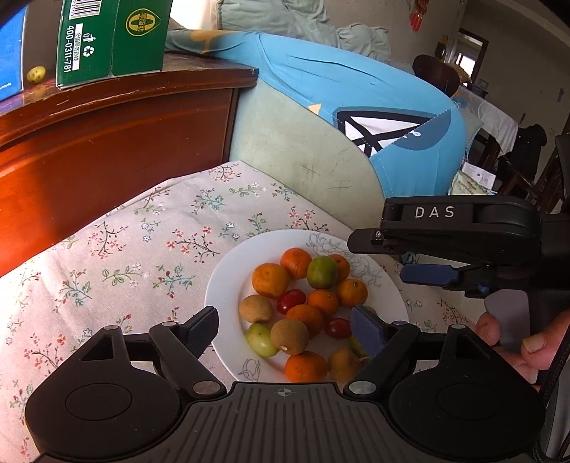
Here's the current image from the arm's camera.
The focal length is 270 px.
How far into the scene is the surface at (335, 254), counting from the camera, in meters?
The surface at (335, 254) sits about 0.302 m away.
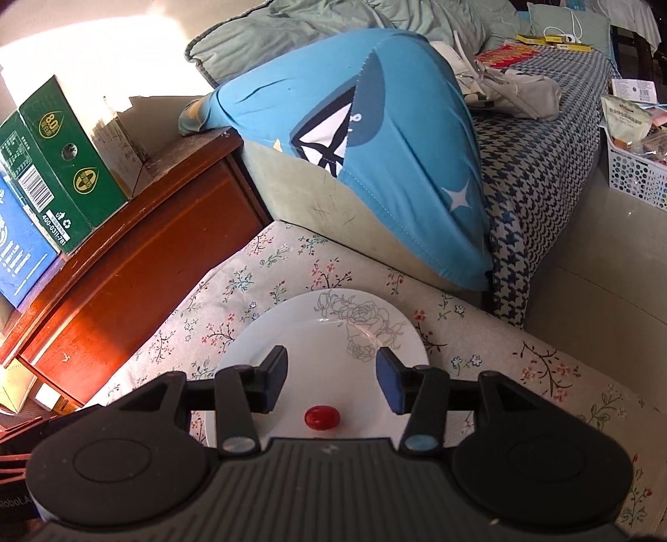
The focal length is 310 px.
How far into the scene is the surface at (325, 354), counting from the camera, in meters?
The surface at (325, 354) sits about 0.266 m away.
